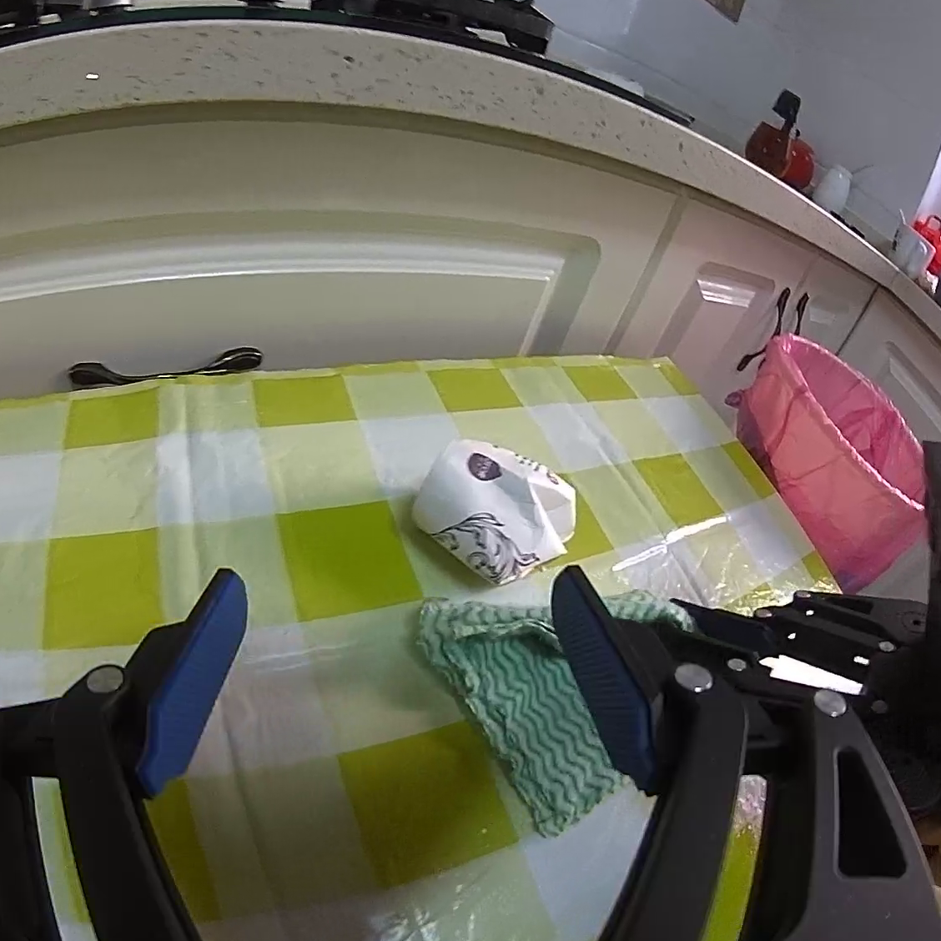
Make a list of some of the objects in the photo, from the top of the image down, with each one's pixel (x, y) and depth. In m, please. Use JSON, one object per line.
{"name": "red kettle", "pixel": [769, 148], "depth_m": 0.646}
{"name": "crumpled white paper cup", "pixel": [500, 511], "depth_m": 0.208}
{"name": "green cloth", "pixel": [507, 664], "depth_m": 0.189}

